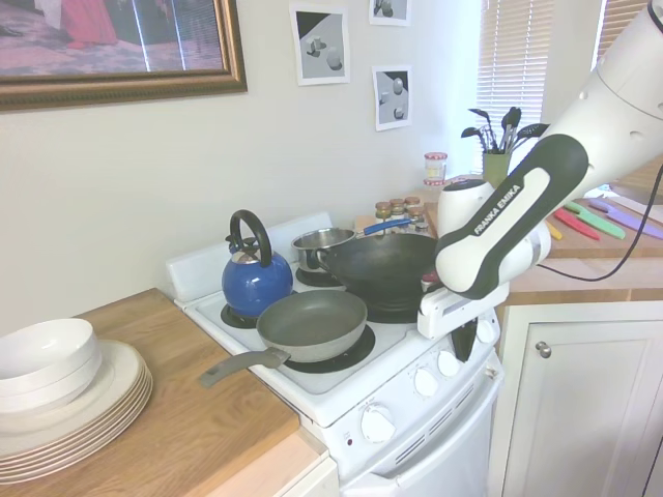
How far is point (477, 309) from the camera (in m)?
0.730
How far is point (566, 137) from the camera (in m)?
0.414
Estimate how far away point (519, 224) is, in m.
0.463
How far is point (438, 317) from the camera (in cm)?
68.5
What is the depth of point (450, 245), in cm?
54.5
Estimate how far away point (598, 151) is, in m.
0.403
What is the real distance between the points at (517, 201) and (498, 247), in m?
0.062
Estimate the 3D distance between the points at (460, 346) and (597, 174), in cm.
43.1
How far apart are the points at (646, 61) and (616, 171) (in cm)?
10.5
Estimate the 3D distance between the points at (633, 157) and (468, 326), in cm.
41.8
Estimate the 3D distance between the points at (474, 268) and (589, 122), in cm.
20.5
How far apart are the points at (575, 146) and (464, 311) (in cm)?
37.3
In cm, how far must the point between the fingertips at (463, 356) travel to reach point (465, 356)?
1.7
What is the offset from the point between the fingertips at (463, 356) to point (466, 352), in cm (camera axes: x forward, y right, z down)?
-1.8, 0.0, -1.3
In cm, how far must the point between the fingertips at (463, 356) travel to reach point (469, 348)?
2.7
